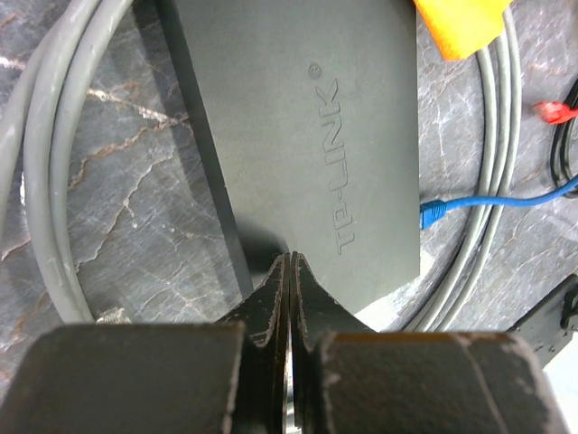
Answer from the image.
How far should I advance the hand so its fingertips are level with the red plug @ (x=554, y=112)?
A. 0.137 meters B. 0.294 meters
A
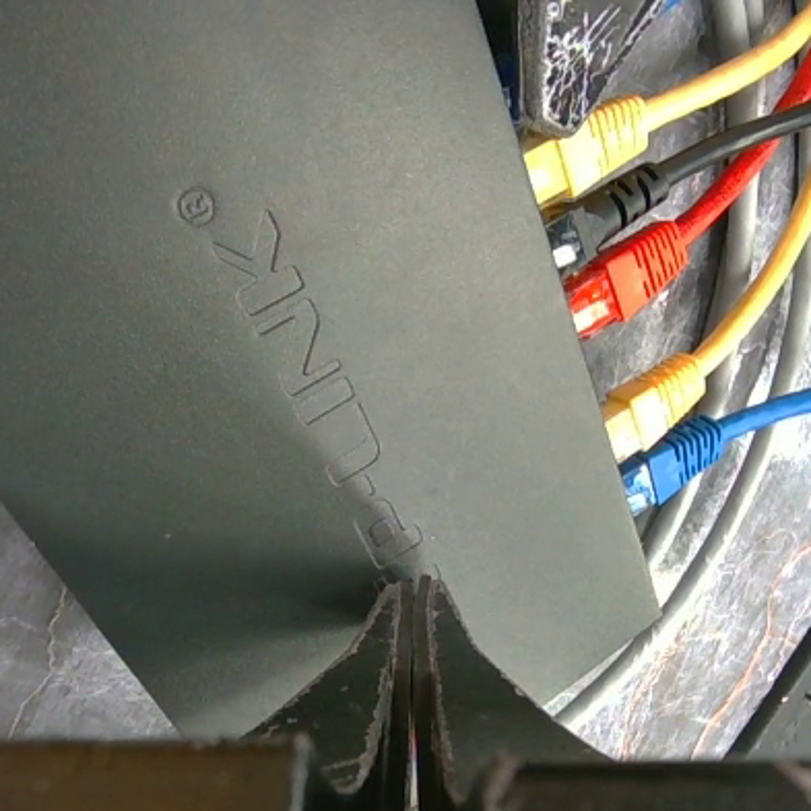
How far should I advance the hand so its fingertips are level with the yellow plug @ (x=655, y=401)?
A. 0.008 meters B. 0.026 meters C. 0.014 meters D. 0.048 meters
D
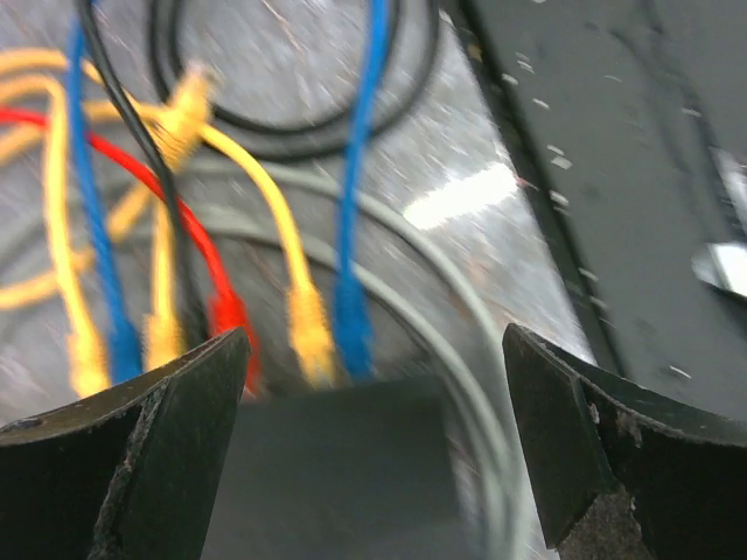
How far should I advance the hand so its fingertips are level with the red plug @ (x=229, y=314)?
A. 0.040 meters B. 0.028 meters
B
